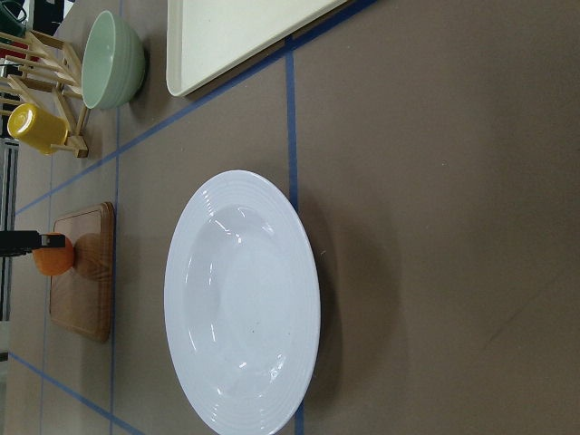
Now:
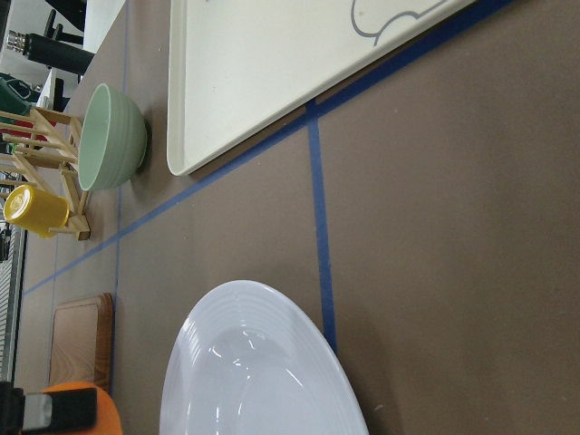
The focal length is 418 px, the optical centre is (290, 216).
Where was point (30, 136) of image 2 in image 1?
[24, 57]
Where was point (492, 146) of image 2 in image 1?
[406, 73]
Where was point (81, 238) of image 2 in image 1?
[80, 156]
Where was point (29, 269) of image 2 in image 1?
[21, 190]
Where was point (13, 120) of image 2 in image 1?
[9, 41]
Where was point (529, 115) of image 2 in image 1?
[429, 52]
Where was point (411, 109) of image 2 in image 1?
[359, 45]
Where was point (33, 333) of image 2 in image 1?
hidden
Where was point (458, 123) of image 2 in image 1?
[387, 57]
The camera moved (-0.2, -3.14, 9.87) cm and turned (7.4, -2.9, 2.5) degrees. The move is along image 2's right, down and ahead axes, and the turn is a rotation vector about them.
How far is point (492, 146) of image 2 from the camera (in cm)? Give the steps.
Match in image 1: (406, 73)
Lens distortion: small
Without the rotation = (406, 73) rotated by (-7.4, 2.9, -2.5) degrees = (419, 124)
Disparity in x = 419 - 492 = -73 px
Pixels from centre = 419 - 290 = 129 px
Depth = (focal length · move right - pixels from centre · move ahead) / disparity = (418 · (-0.2) - 129 · 9.87) / (-73) = (-83.6 - 1273.23) / (-73) = -1356.83 / (-73) = 18.6 cm
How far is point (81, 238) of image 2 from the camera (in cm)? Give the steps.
Match in image 1: (80, 156)
Lens distortion: small
Without the rotation = (80, 156) rotated by (-7.4, 2.9, -2.5) degrees = (106, 220)
Disparity in x = 106 - 81 = 25 px
Pixels from centre = 106 - 290 = -184 px
Depth = (focal length · move right - pixels from centre · move ahead) / disparity = (418 · (-0.2) - (-184) · 9.87) / 25 = (-83.6 - (-1816.08)) / 25 = 1732.48 / 25 = 69.3 cm
